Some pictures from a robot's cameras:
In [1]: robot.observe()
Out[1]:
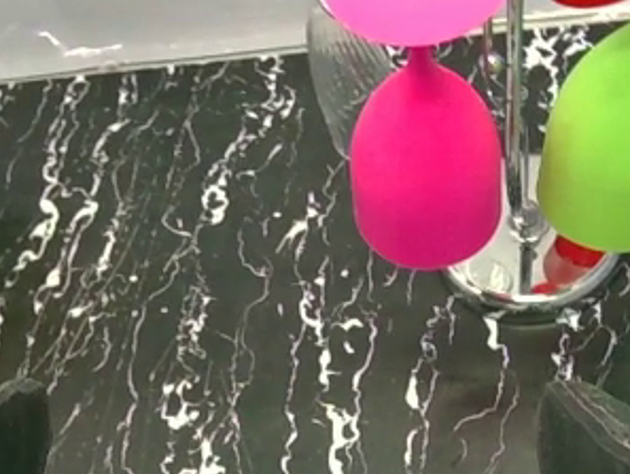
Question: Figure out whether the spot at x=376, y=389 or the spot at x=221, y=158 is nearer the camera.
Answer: The spot at x=376, y=389.

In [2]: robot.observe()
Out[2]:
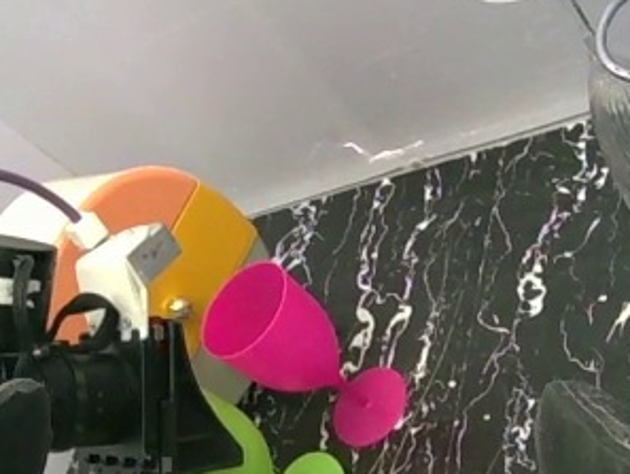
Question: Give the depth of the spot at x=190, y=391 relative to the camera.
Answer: 528 mm.

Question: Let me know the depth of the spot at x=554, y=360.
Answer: 619 mm.

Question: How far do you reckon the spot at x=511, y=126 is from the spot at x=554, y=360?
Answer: 269 mm.

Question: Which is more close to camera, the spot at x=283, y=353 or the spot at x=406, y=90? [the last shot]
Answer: The spot at x=283, y=353.

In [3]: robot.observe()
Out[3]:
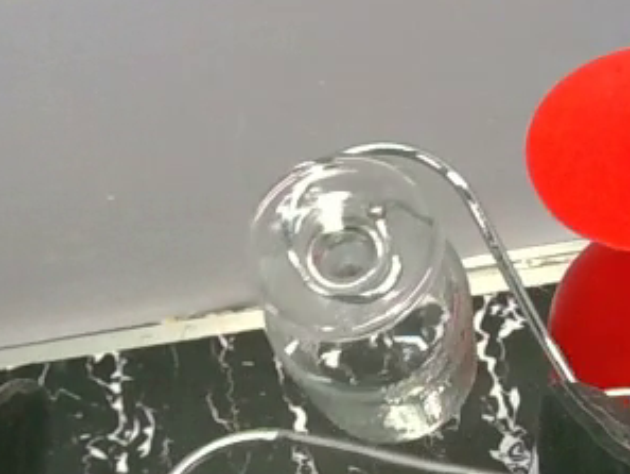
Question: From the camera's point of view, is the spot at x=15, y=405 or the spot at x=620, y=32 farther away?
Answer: The spot at x=620, y=32.

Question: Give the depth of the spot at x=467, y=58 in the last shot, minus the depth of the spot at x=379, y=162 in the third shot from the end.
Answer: 62 mm.

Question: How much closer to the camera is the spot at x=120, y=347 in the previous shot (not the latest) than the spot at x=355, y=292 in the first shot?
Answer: 161 mm.

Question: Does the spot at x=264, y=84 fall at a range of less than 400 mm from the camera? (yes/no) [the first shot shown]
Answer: No.

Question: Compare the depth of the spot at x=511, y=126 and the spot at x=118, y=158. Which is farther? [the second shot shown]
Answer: The spot at x=118, y=158.

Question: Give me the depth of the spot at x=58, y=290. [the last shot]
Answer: 596 mm.

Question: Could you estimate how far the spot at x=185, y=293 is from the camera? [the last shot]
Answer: 615 mm.

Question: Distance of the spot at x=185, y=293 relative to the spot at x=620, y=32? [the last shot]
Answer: 340 mm.

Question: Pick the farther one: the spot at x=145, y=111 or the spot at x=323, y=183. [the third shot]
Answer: The spot at x=145, y=111.

